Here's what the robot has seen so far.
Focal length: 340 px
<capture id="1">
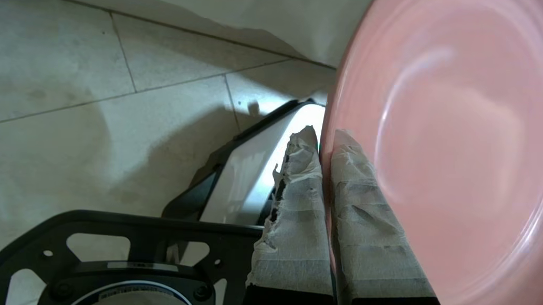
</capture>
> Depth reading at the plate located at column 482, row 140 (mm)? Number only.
169
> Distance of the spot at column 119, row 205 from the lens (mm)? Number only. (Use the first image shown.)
707
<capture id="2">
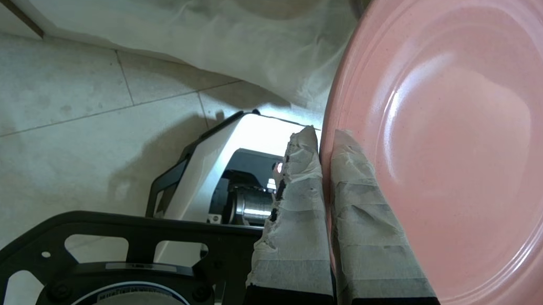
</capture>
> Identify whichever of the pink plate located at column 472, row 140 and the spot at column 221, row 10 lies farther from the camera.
spot at column 221, row 10
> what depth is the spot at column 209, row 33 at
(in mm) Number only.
607
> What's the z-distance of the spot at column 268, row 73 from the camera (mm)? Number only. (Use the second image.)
717
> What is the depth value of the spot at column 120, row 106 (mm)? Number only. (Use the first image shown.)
688
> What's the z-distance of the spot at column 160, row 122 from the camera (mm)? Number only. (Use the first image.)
715
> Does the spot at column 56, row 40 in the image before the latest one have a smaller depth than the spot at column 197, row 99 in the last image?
yes
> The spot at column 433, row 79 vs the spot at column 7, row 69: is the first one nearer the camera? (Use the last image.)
yes
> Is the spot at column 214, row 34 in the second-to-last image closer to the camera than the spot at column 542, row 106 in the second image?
no
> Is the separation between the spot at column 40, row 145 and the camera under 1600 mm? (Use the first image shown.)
yes
